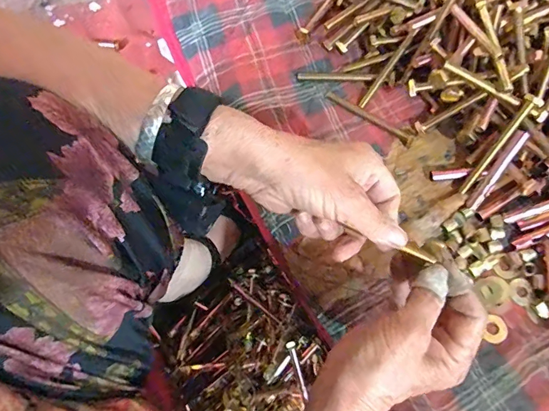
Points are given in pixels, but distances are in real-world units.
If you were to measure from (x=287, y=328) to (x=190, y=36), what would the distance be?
0.382 metres

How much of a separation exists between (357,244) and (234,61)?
26.8 cm

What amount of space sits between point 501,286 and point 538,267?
36 mm

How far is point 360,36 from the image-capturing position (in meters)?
0.463

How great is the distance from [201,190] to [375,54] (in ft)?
0.909

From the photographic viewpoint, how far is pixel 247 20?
482 millimetres

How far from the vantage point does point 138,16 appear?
40.71 inches

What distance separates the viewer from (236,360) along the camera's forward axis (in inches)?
21.35

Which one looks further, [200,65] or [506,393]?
[200,65]

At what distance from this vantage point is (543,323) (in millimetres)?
371

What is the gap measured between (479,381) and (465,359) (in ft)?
0.305

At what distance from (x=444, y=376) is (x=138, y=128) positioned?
261mm

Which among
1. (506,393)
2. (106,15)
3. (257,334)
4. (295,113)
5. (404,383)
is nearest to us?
(404,383)

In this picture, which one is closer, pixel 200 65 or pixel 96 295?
pixel 96 295

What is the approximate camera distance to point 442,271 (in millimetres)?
297

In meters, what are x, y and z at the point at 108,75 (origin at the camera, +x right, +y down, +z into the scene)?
(-0.106, -0.083, 0.265)

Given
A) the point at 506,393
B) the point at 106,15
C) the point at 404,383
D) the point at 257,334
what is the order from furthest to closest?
1. the point at 106,15
2. the point at 257,334
3. the point at 506,393
4. the point at 404,383

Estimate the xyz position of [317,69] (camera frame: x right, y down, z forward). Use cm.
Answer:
(4.8, -15.3, 46.6)

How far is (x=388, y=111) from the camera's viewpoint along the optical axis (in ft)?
1.474

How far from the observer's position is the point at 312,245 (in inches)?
15.85

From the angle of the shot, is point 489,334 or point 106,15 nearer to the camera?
point 489,334

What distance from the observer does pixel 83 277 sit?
8.25 inches

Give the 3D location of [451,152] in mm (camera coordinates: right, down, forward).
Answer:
(184, -55, 432)
